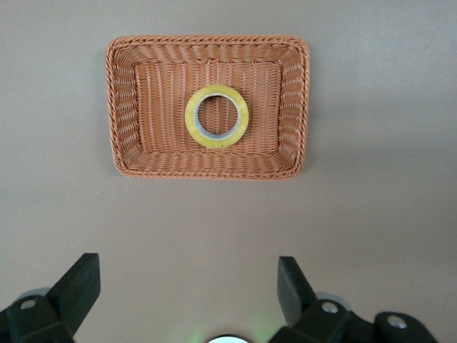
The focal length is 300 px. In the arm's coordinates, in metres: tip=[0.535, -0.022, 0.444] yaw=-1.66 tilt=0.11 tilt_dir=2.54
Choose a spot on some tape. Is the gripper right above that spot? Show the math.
Tape: pixel (212, 140)
Spot straight below the gripper: (216, 147)
Offset right in the image ≈ -0.006 m
Offset up in the image ≈ 0.020 m
Image right, in the arm's axes = (cos(yaw), sin(yaw)) = (cos(-1.66), sin(-1.66)) = (-0.089, -0.996)
Image up, in the arm's axes = (-sin(yaw), cos(yaw)) = (0.996, -0.089)
Move = offset right * image right + offset up * image up = -0.006 * (-0.089, -0.996) + 0.020 * (0.996, -0.089) = (0.020, 0.004) m
Goal = tip + move = (0.535, -0.022) + (0.020, 0.004) = (0.555, -0.018) m
Length of the move = sqrt(0.020^2 + 0.004^2) = 0.02040 m
Lined up (within 0.02 m)? 0.02040 >= 0.02, so no
